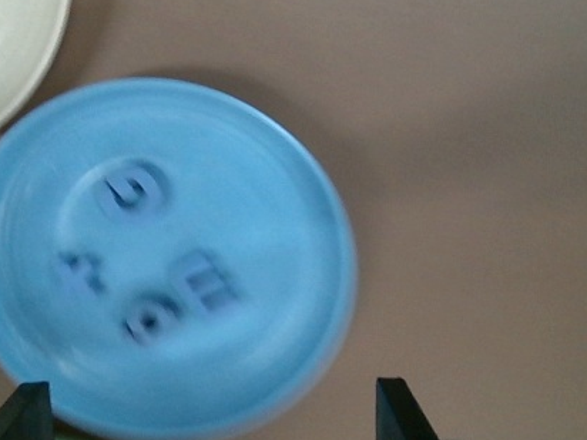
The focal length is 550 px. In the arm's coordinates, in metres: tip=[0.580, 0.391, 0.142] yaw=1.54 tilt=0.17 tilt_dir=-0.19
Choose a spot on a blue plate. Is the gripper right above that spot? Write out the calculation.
Blue plate: pixel (275, 202)
Spot straight below the gripper: (233, 228)
Gap right in the picture ≈ 0.022 m
Gap up in the picture ≈ 0.015 m
Picture right, in the arm's axes = (cos(yaw), sin(yaw)) = (cos(1.54), sin(1.54)) = (0.031, 1.000)
Picture up, in the arm's axes = (-sin(yaw), cos(yaw)) = (-1.000, 0.031)
Move = gap right · picture right + gap up · picture up = 0.022 · (0.031, 1.000) + 0.015 · (-1.000, 0.031) = (-0.014, 0.022) m
Target = tip + move = (0.580, 0.391) + (-0.014, 0.022) = (0.566, 0.413) m
Distance to move = √((-0.014)² + 0.022²) = 0.026 m
Lined up (within 0.02 m)? 0.026 ≥ 0.02, so no
